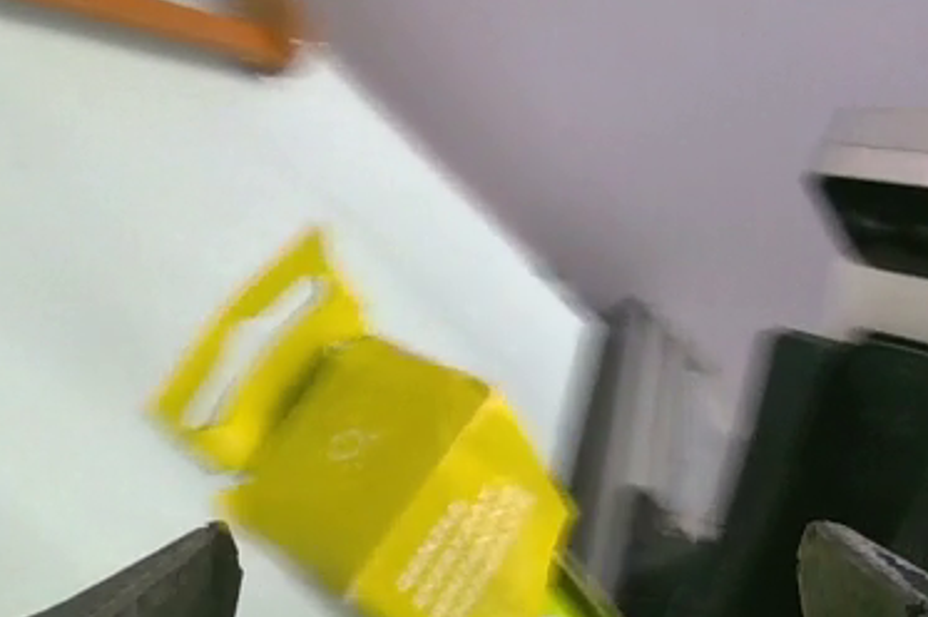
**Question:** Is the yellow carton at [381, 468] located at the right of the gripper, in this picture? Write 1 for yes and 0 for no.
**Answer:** 0

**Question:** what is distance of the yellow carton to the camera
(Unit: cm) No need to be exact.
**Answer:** 14

